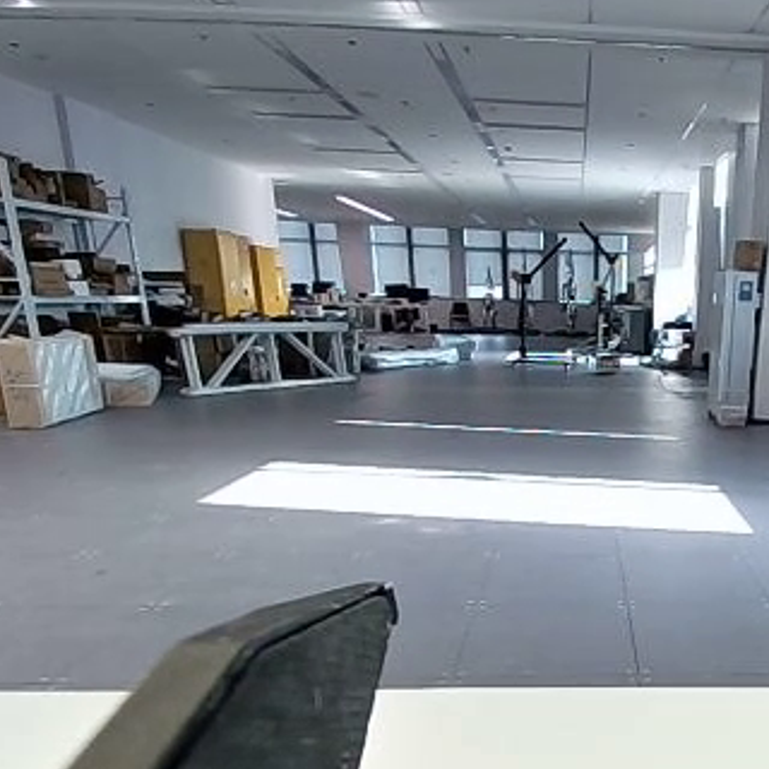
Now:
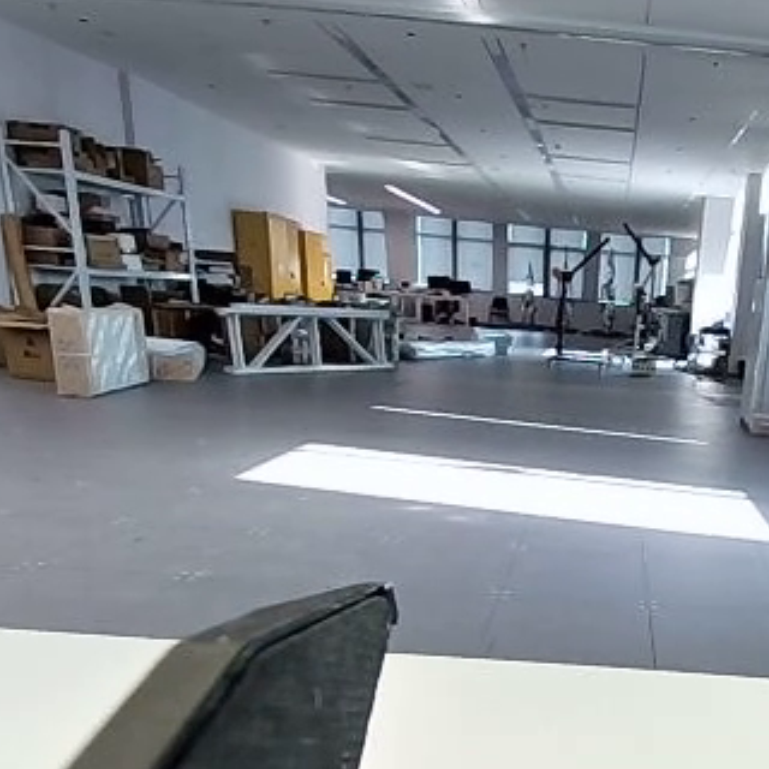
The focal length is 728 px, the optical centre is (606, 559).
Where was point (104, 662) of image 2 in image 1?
[50, 713]
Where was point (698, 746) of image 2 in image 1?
[683, 765]
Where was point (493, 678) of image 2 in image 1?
[468, 707]
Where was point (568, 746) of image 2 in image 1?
out of view
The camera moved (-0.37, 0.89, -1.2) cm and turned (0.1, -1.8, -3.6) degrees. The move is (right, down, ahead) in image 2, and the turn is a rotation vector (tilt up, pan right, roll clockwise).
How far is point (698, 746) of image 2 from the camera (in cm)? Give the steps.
Same point in image 1: (683, 765)
Lens distortion: small
Without the rotation = (683, 765) rotated by (-0.1, 1.8, 3.6) degrees = (693, 772)
Parallax in y = 772 - 746 = 26 px
Pixels from centre = 772 - 559 = 213 px
Depth = (focal length * move down - pixels from centre * move ahead) / parallax = (728 * 0.89 - 213 * (-1.2)) / 26 = (647.92 - (-255.6)) / 26 = 903.52 / 26 = 34.8 cm
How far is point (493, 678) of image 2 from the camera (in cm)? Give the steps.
Same point in image 1: (468, 707)
Lens distortion: small
Without the rotation = (468, 707) rotated by (-0.1, 1.8, 3.6) degrees = (483, 699)
Parallax in y = 699 - 678 = 21 px
Pixels from centre = 699 - 559 = 140 px
Depth = (focal length * move down - pixels from centre * move ahead) / parallax = (728 * 0.89 - 140 * (-1.2)) / 21 = (647.92 - (-168)) / 21 = 815.92 / 21 = 38.9 cm
